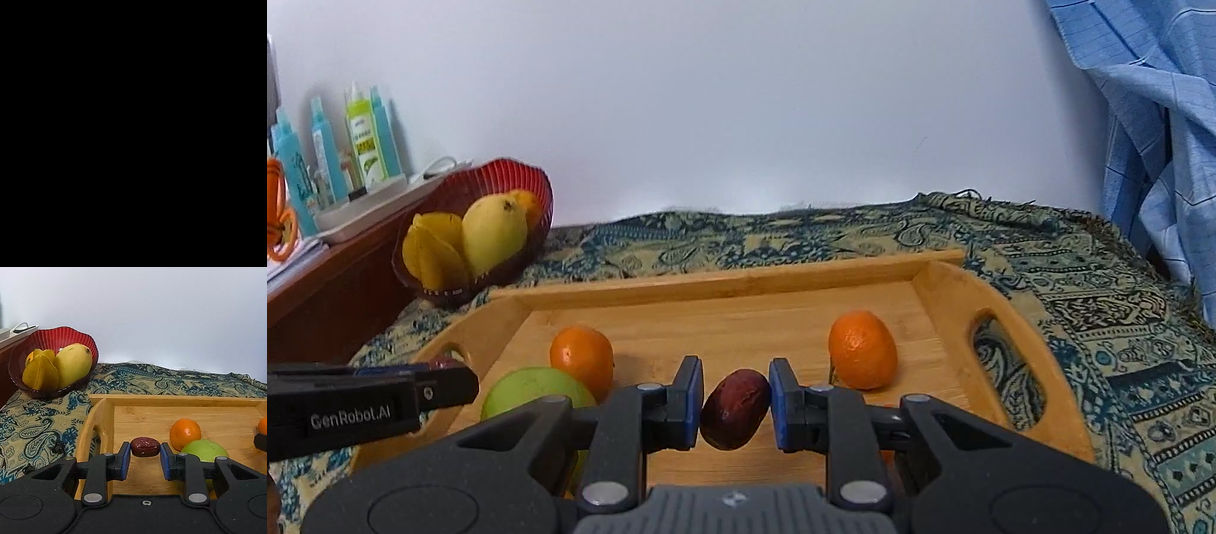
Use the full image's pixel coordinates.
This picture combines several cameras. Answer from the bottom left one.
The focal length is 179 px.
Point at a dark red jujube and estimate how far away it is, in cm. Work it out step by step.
Location: (145, 450)
Endpoints: (145, 436), (145, 457)
Size in the image = 457 - 436 = 21 px
Physical size ≈ 1.9 cm
Depth = focal length * physical size / size in the image = 179 * 1.9 / 21 = 16.2 cm
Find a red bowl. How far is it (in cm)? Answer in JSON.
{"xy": [61, 334], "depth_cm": 42.4}
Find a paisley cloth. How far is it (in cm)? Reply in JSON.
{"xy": [15, 433], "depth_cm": 24.0}
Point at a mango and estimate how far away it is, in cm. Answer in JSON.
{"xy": [73, 365], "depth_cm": 32.7}
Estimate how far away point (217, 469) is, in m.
0.088
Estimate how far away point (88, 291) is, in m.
0.466
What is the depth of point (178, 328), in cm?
54.9
